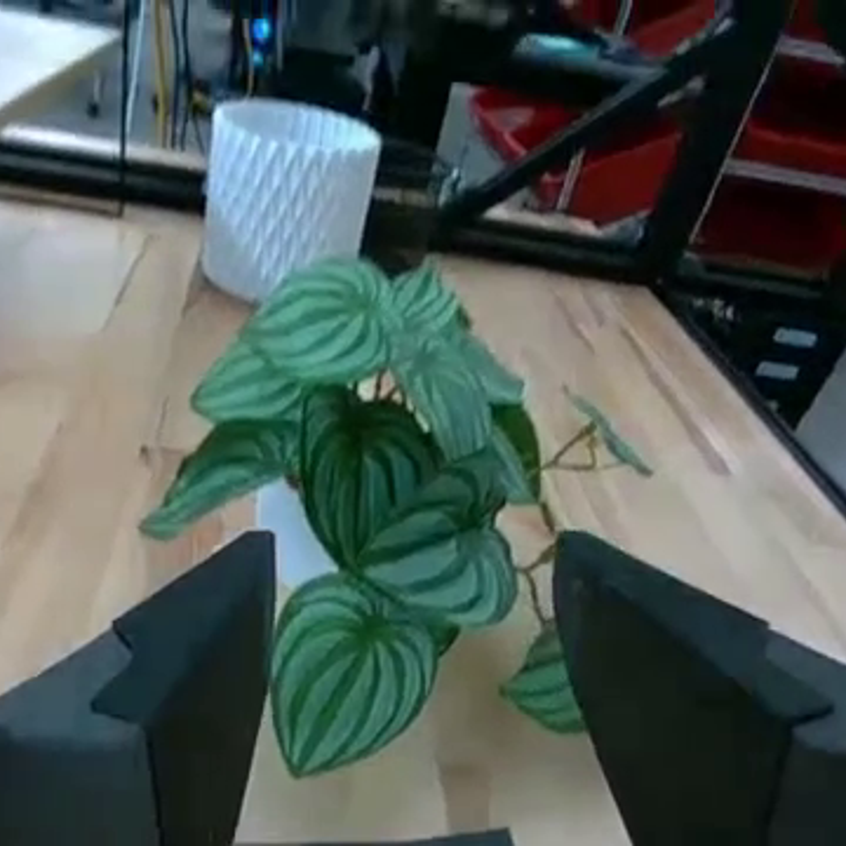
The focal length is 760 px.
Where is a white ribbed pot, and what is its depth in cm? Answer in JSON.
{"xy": [290, 191], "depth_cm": 56.4}
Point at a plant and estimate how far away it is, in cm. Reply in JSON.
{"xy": [386, 471], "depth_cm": 27.4}
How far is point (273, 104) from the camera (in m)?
0.62
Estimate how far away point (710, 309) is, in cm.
90.5
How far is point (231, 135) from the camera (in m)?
0.56
